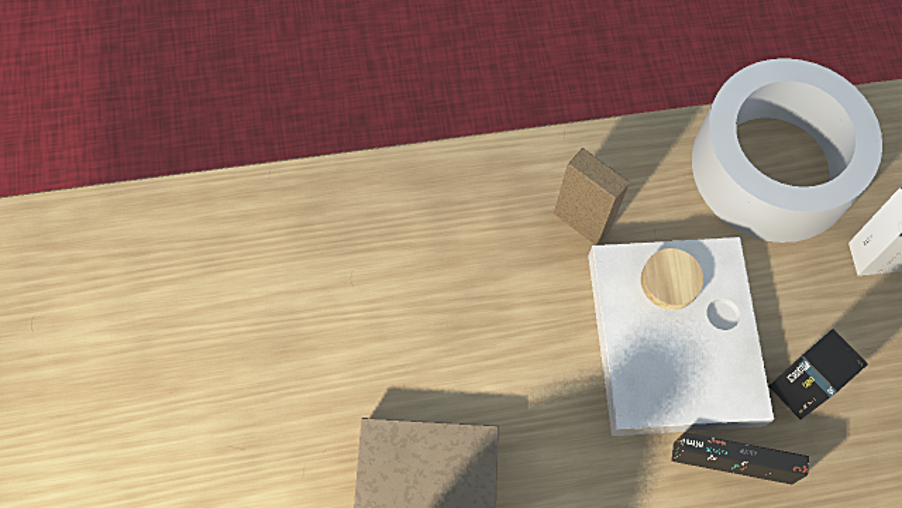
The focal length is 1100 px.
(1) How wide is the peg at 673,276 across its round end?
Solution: 4 centimeters.
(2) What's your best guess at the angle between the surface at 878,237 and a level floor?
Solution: 90°.
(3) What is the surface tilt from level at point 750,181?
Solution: 1°.
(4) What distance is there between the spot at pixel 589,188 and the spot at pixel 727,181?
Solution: 9 centimeters.
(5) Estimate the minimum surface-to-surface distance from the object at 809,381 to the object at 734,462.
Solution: 3 centimeters.
